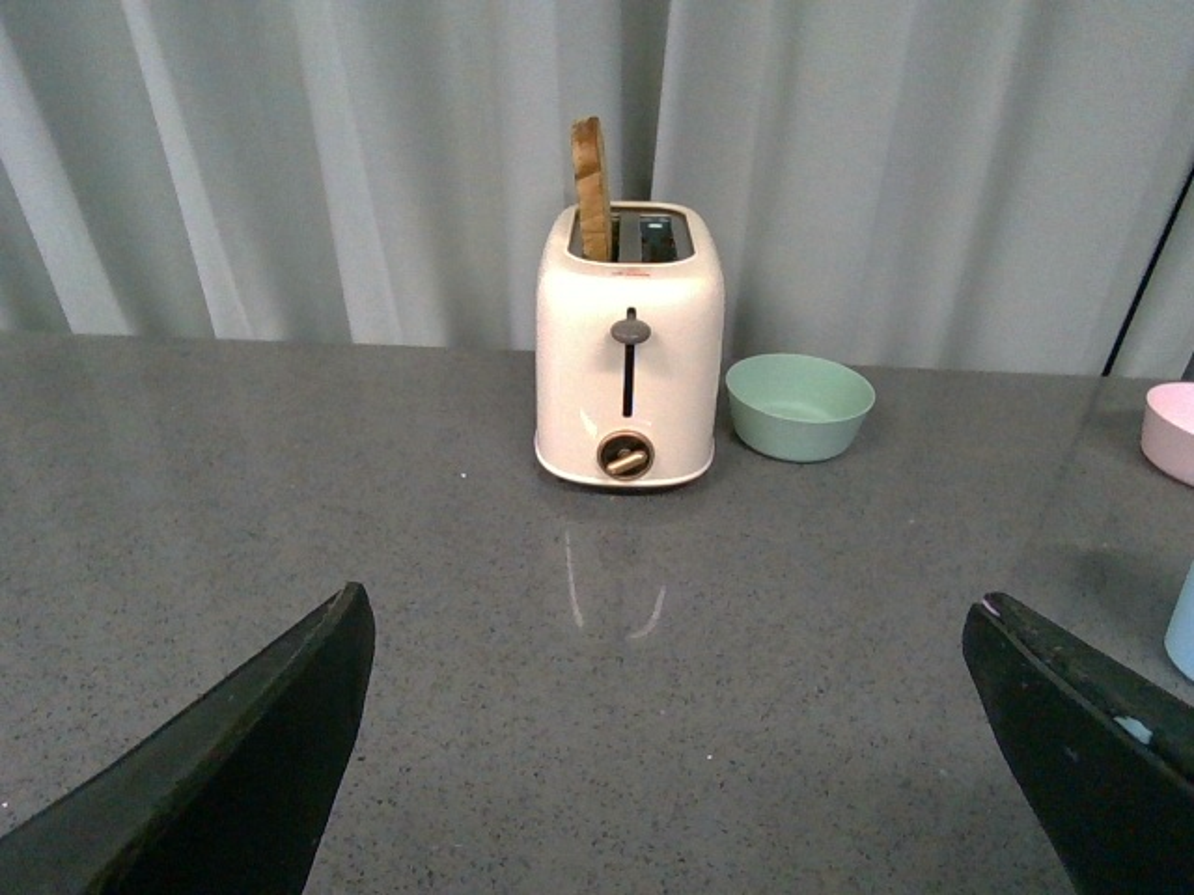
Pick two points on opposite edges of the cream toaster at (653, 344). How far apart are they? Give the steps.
True size ~ 12.2 cm
Edge pixels: (536, 344), (721, 344)
Size in pixels = 721 - 536 = 185 px
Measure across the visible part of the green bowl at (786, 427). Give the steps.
True size ~ 11.3 cm
Edge pixels: (732, 408), (870, 408)
Size in pixels = 870 - 732 = 138 px
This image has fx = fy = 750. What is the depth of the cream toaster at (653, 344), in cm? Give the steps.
Distance = focal length * true size / size in pixels = 750 * 12.2 / 185 = 49.5 cm
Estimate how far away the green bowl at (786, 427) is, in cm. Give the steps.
Distance = focal length * true size / size in pixels = 750 * 11.3 / 138 = 61.4 cm
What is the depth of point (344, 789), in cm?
34.4
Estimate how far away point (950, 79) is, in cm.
62.0
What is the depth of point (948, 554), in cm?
50.0
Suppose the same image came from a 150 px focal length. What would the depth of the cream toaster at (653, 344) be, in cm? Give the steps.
Distance = focal length * true size / size in pixels = 150 * 12.2 / 185 = 9.9 cm
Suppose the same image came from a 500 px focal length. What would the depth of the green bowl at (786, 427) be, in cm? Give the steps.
Distance = focal length * true size / size in pixels = 500 * 11.3 / 138 = 40.9 cm
